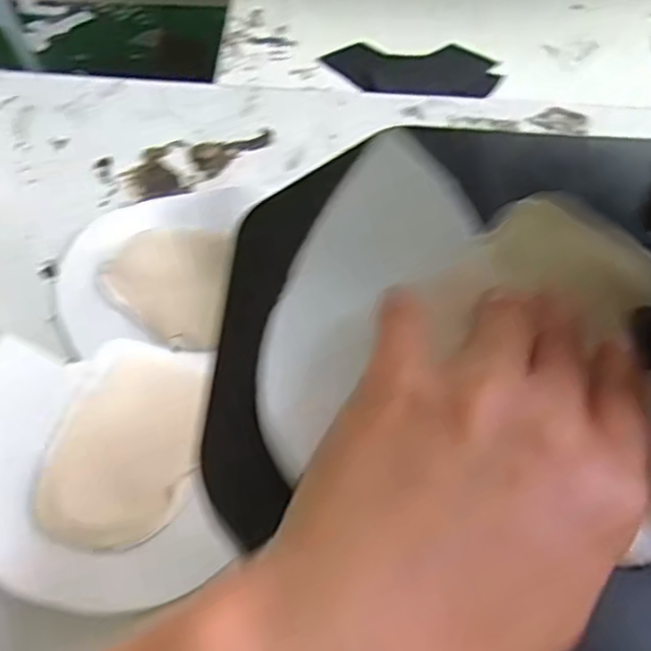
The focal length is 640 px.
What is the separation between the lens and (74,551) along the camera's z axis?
304 millimetres

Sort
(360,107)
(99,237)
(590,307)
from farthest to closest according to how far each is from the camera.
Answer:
(360,107) > (99,237) > (590,307)

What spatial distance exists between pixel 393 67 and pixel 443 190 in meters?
0.463

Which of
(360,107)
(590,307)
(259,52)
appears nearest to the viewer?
(590,307)

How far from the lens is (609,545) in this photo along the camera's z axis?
138 mm

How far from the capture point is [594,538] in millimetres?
135

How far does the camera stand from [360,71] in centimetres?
63.8

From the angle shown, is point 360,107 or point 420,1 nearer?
point 360,107

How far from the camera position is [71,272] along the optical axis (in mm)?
455

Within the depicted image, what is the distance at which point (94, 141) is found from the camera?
0.528 metres

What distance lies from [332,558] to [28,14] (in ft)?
7.170

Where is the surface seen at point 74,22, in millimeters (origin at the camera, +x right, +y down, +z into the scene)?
(-736, -888, 1904)

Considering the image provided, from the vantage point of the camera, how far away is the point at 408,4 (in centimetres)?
72.0

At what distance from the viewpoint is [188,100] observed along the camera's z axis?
569 mm

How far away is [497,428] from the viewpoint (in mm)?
140

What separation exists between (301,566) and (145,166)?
448 millimetres

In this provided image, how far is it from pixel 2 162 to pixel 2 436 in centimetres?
26.6

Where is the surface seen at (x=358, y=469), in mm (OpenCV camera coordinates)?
(7, 32, 141)

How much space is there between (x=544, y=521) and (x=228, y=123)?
48.7 centimetres

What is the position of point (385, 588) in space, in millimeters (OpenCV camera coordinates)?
(12, 53, 127)

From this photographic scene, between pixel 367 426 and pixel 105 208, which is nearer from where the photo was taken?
pixel 367 426

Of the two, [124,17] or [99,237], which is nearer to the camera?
[99,237]

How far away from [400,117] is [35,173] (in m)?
0.303
